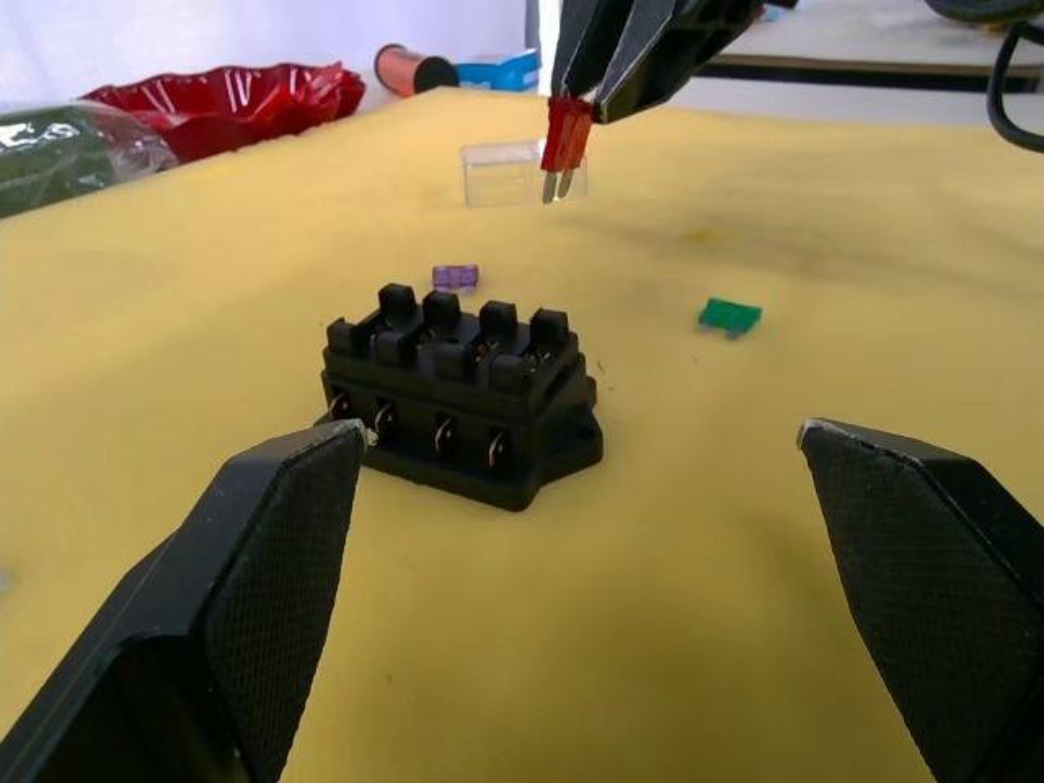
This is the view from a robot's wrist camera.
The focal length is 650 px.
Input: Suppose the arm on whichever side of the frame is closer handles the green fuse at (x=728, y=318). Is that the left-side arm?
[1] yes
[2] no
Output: [2]
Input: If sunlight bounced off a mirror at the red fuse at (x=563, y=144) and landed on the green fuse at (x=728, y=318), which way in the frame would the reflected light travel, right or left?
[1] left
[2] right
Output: [2]
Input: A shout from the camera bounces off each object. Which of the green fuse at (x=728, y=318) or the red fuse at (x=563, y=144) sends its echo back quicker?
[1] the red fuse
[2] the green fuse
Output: [1]
